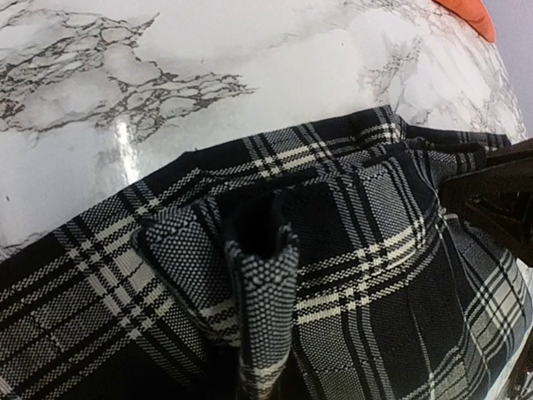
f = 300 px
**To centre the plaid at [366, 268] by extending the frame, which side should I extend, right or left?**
right

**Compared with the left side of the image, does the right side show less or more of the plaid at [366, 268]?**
more

